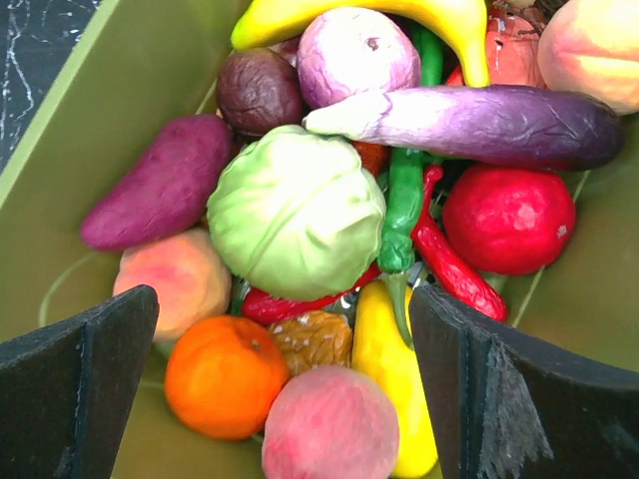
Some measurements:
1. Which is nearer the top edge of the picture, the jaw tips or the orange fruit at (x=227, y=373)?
The jaw tips are nearer the top of the picture than the orange fruit at (x=227, y=373).
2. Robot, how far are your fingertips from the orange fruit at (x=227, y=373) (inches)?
The fingertips are 4.1 inches from the orange fruit at (x=227, y=373).
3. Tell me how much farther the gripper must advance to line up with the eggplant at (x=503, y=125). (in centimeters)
It's 10.1 centimeters.
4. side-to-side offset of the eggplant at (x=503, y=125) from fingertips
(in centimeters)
Roughly 11.0 centimeters to the right for the eggplant at (x=503, y=125).
